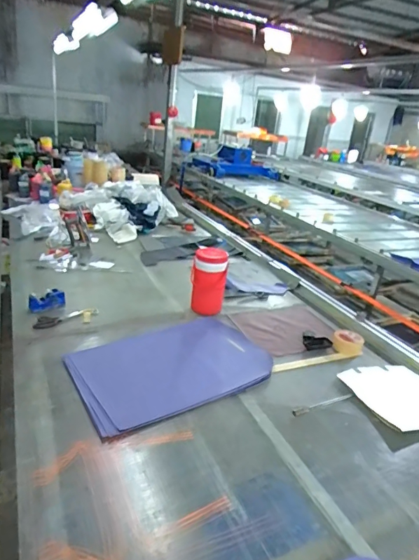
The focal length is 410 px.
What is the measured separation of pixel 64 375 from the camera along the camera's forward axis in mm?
1225

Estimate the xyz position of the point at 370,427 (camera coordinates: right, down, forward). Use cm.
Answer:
(45.7, 41.7, 115.7)

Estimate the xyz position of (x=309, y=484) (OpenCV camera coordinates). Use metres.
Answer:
(0.233, 0.477, 0.951)

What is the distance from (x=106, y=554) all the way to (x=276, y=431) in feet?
1.70

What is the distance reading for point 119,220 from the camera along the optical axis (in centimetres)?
277.2

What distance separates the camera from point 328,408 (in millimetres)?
1205

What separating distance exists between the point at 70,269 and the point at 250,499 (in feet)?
5.18

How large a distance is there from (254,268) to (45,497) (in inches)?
62.97

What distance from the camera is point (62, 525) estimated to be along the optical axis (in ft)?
2.62

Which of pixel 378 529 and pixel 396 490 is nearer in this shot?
pixel 378 529

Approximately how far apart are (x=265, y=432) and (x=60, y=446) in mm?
522

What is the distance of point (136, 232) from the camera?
8.644 feet

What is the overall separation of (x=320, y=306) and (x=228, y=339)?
62.1cm

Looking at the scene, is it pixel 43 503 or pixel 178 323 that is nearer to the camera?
pixel 43 503

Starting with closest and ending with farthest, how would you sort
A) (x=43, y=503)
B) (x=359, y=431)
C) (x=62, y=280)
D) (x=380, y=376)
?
(x=43, y=503) → (x=359, y=431) → (x=380, y=376) → (x=62, y=280)

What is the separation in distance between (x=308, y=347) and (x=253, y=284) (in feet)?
2.01

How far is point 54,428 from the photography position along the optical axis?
40.82 inches

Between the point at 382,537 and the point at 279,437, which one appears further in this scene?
the point at 279,437

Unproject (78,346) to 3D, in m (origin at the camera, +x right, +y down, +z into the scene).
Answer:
(-0.455, 0.229, 1.410)

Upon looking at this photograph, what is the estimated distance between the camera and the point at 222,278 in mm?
1654

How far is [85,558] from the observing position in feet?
2.42

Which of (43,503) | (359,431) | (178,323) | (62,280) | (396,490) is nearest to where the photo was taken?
(43,503)

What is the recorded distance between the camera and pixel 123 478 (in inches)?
36.02
